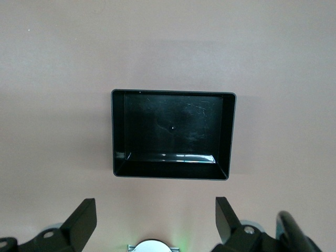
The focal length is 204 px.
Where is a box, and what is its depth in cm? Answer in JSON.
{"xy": [119, 131], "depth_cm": 59.9}
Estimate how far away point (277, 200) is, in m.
0.673
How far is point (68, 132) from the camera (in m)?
0.650
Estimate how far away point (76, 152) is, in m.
0.663
